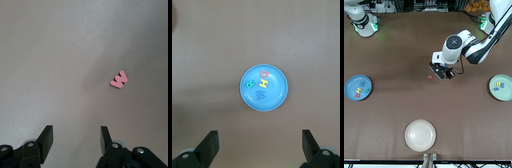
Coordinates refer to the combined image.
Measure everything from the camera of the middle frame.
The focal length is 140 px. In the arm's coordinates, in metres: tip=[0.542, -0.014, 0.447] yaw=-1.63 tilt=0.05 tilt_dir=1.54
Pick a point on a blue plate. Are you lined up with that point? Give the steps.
Blue plate: pixel (263, 87)
Spot straight below the gripper: (272, 81)
Offset right in the picture: about -0.036 m
Offset up in the picture: about -0.023 m
Picture right, in the arm's axes = (cos(yaw), sin(yaw)) = (cos(-1.63), sin(-1.63)) = (-0.059, -0.998)
Picture up, in the arm's axes = (-sin(yaw), cos(yaw)) = (0.998, -0.059)
Move = offset right * picture right + offset up * picture up = -0.036 * (-0.059, -0.998) + (-0.023) * (0.998, -0.059) = (-0.021, 0.037) m
New position = tip + move = (0.542, -0.014) + (-0.021, 0.037) = (0.521, 0.023) m
Distance to move = sqrt((-0.021)^2 + 0.037^2) = 0.043 m
Lined up (within 0.02 m)? 0.043 >= 0.02, so no
